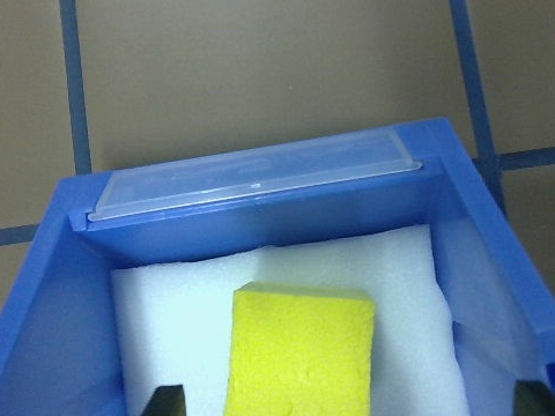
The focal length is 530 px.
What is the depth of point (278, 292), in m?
0.222
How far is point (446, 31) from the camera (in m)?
0.323
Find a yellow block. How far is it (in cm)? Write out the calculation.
Pixel: (301, 365)
Opposite edges: (229, 362), (370, 373)
Apparent size = √((370 − 229)² + (373 − 362)²) = 141 px
Physical size ≈ 5.7 cm
Depth = focal length × physical size / apparent size = 530 × 5.7 / 141 = 21.4 cm
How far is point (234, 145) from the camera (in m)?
0.322
